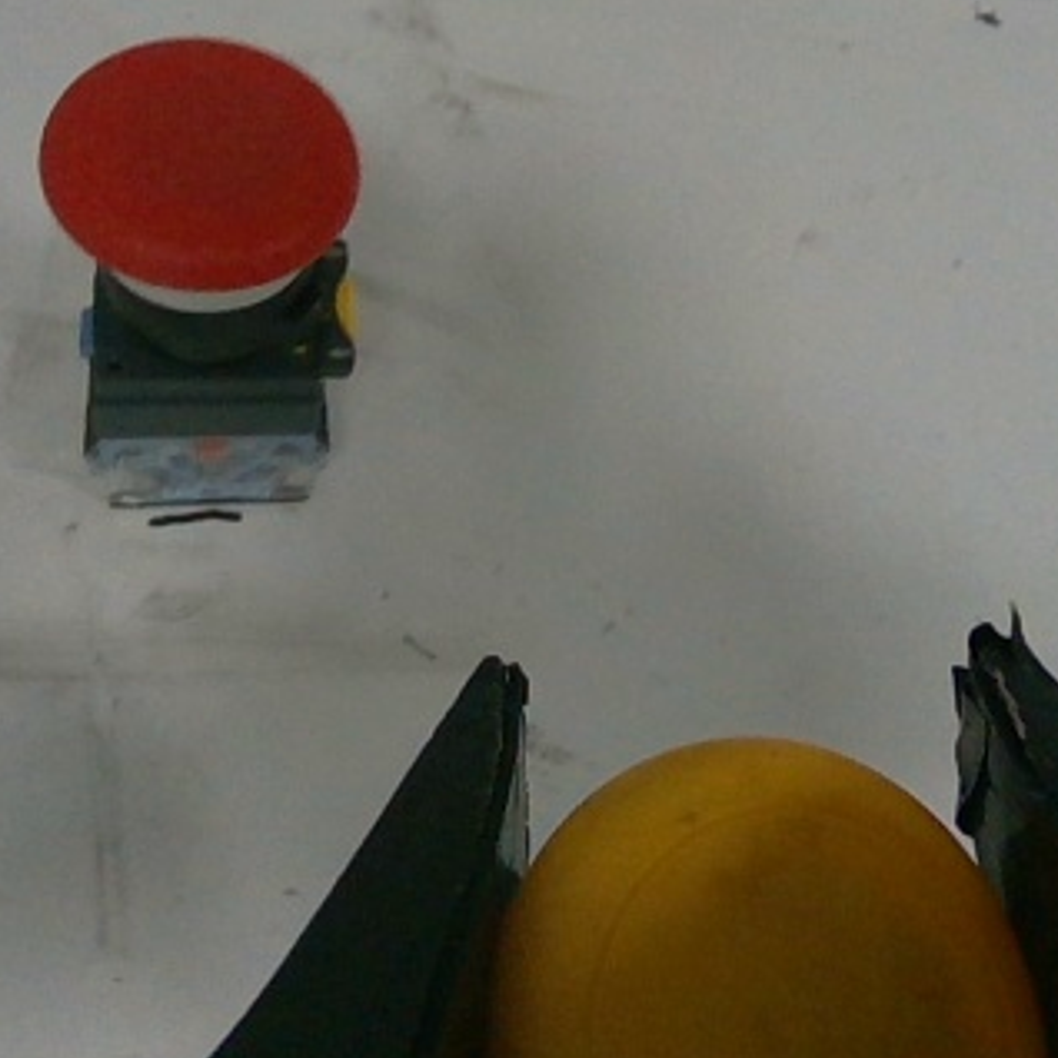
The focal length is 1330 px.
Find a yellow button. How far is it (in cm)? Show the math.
Pixel: (756, 966)
Endpoints: (500, 951), (1016, 951)
Size in pixels = 1016 − 500 = 516 px
Actual size ≈ 3.2 cm
Depth = focal length × actual size ÷ size in pixels = 1330 × 3.2 ÷ 516 = 8.2 cm
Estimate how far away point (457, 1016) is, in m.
0.073
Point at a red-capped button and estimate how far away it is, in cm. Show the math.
Pixel: (201, 168)
Endpoints: (41, 166), (357, 166)
Size in pixels = 357 − 41 = 316 px
Actual size ≈ 3.7 cm
Depth = focal length × actual size ÷ size in pixels = 1330 × 3.7 ÷ 316 = 15.6 cm
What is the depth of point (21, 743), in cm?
19.2
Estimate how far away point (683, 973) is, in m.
0.076
